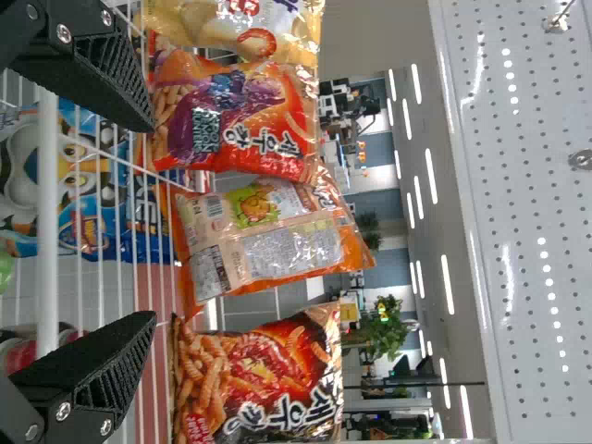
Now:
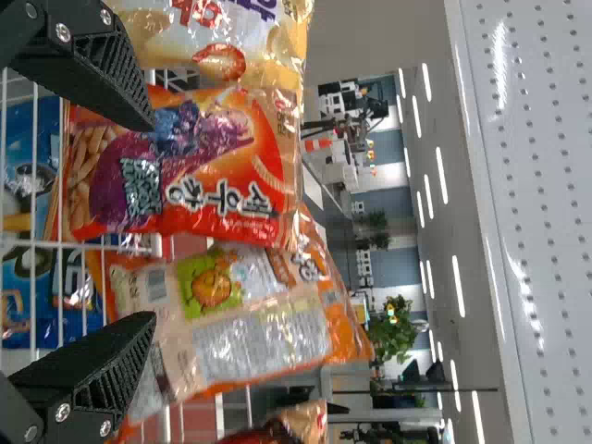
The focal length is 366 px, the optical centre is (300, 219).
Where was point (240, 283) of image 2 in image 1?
[275, 205]
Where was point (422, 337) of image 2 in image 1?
[412, 337]
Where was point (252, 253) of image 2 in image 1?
[284, 186]
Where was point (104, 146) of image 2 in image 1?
[179, 99]
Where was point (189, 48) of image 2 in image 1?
[235, 31]
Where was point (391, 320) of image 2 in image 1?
[382, 318]
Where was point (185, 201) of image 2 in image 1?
[237, 141]
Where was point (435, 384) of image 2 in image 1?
[424, 378]
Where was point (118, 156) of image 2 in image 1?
[190, 106]
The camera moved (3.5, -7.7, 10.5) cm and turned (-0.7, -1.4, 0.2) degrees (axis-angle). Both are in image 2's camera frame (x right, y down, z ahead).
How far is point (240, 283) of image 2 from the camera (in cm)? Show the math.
Same point in image 1: (275, 205)
Lens distortion: small
Corrected for the turn = (275, 205) rotated by (0.7, 1.4, -0.2) degrees = (284, 201)
Parallax in y = 201 - 283 = -82 px
Pixels from centre = 201 - 219 = -18 px
Depth = (focal length * move down - pixels from centre * move ahead) / parallax = (366 * (-7.7) - (-18) * 10.5) / (-82) = (-2818.2 - (-189)) / (-82) = -2629.2 / (-82) = 32.1 cm
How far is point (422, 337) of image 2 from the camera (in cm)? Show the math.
Same point in image 1: (412, 337)
Lens distortion: small
Corrected for the turn = (412, 337) rotated by (0.7, 1.4, -0.2) degrees = (422, 333)
Parallax in y = 333 - 337 = -4 px, too small to triangulate
Depth ≈ 666.4 cm
